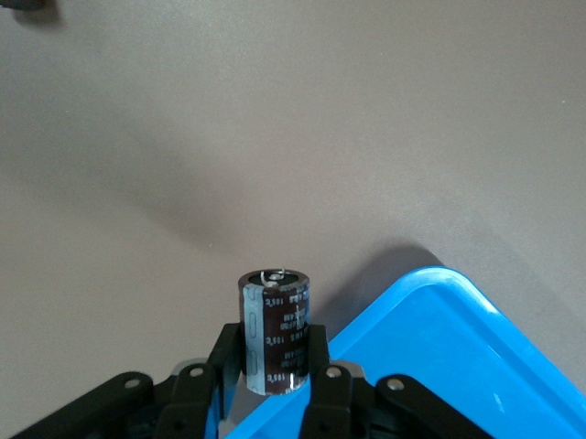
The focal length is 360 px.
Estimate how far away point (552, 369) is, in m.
0.256
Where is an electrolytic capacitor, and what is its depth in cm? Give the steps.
Location: (273, 294)
Opposite edges: (273, 269), (273, 394)
Size in the image = 394 - 269 = 125 px
True size ≈ 5.2 cm
Depth = focal length · true size / size in the image = 360 · 5.2 / 125 = 15.0 cm
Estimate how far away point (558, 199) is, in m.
0.263
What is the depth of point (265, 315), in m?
0.139
